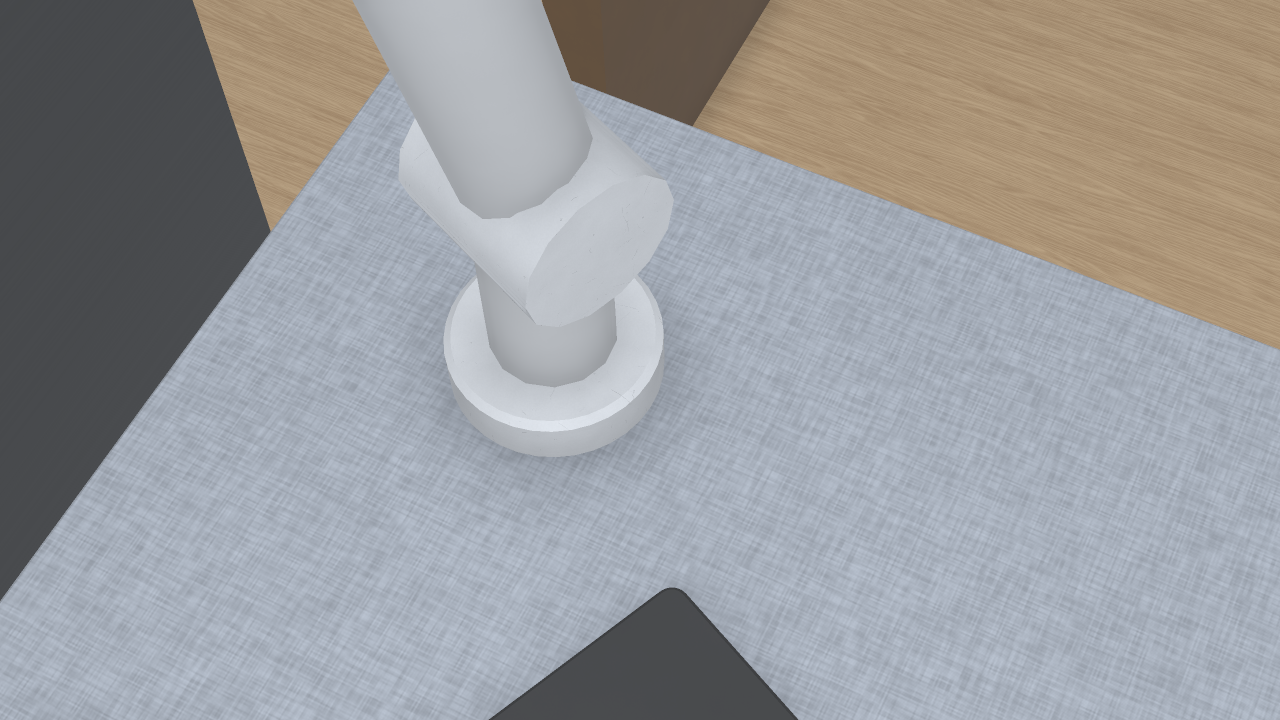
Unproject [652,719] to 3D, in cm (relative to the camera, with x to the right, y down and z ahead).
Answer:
(0.6, 17.0, 88.6)

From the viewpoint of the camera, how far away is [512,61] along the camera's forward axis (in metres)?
0.727

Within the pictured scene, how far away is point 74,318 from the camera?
127.5 centimetres

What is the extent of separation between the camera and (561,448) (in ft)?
3.156

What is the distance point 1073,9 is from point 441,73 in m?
1.745

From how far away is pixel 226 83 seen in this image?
2.293 metres

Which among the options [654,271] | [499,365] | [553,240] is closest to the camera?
[553,240]

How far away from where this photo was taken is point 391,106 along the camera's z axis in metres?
1.098

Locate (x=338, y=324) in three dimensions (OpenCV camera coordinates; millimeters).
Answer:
(-164, -19, 1020)

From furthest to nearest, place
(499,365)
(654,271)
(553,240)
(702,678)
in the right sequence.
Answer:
(654,271)
(499,365)
(702,678)
(553,240)

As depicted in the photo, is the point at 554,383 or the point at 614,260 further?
the point at 554,383

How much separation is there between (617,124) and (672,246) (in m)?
0.092

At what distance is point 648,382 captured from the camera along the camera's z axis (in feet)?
3.150

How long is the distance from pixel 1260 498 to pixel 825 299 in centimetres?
24.7

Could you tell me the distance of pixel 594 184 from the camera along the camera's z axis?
815 millimetres

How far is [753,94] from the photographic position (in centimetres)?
226.2

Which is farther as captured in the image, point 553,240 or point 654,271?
point 654,271

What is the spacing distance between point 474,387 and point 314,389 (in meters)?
0.099

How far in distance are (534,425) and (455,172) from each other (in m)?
0.188

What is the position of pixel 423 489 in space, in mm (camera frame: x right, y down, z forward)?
(-112, 67, 966)

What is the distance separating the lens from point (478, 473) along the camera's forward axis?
0.970m

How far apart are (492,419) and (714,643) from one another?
16.1cm

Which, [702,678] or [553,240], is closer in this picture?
[553,240]
